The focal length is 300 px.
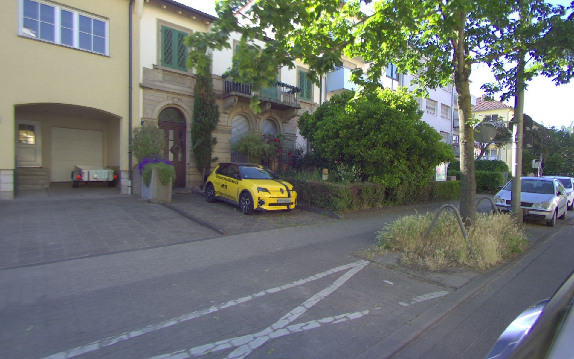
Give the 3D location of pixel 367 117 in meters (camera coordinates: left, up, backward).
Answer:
(-3.12, 2.10, -11.02)

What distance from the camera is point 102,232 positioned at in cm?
618

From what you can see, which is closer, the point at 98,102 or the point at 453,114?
the point at 98,102

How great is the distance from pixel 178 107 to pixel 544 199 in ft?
45.3

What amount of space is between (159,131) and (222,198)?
3671 millimetres

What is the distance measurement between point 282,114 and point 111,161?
356 inches

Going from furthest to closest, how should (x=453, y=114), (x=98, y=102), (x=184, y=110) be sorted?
(x=453, y=114) → (x=184, y=110) → (x=98, y=102)

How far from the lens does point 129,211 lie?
329 inches

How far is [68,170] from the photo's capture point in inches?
599

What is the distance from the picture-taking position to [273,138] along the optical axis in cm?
1370

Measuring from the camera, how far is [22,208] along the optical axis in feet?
26.8

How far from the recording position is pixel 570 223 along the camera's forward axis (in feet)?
32.0

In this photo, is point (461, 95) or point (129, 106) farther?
point (129, 106)

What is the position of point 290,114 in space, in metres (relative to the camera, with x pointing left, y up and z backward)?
(-0.37, 3.16, -15.78)

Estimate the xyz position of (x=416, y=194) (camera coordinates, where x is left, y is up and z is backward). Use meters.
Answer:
(-5.39, -0.70, -12.04)

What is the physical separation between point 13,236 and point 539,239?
11356 millimetres

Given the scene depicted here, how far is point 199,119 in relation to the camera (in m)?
12.8

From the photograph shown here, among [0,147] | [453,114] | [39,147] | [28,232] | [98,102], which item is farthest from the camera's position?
[453,114]

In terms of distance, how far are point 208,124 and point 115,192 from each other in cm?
456

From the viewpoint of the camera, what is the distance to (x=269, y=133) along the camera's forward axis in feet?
46.4

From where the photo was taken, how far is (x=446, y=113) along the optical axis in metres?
31.9

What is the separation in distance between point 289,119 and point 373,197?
24.5ft

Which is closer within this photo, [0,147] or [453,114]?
[0,147]
